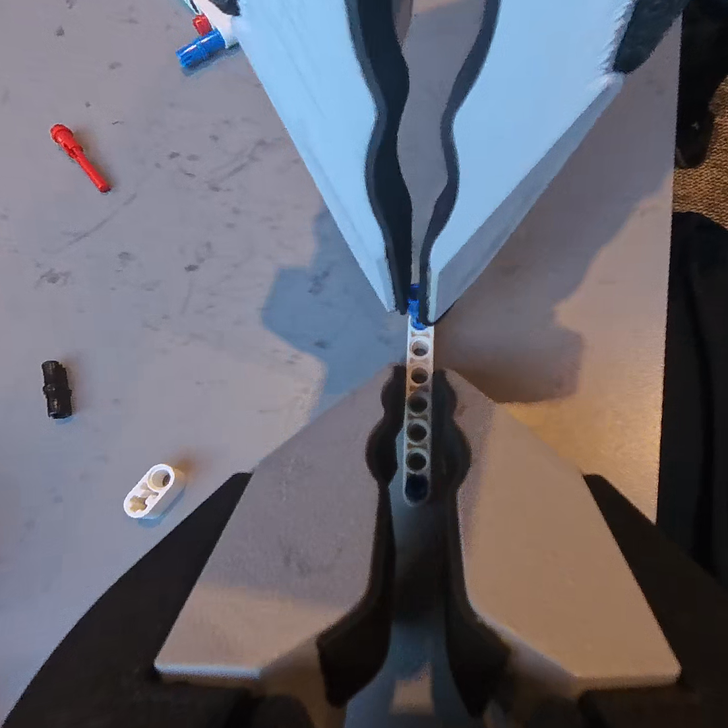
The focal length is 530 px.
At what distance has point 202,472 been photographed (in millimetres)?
151

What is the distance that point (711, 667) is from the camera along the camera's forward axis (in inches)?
2.21

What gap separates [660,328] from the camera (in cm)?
15.3

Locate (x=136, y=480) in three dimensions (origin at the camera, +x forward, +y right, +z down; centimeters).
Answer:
(15.2, -6.1, 3.4)

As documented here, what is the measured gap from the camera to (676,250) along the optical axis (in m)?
0.261

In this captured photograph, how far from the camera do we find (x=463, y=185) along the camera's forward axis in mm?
96

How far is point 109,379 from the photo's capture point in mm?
163

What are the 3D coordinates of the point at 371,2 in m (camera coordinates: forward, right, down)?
(0.090, 0.002, -0.055)

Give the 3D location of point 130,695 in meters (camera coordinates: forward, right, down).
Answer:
(0.061, -0.027, 0.039)

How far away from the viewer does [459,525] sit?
3.21 inches

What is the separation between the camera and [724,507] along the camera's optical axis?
0.686ft

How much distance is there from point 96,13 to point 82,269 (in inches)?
3.87

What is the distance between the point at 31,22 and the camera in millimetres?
212
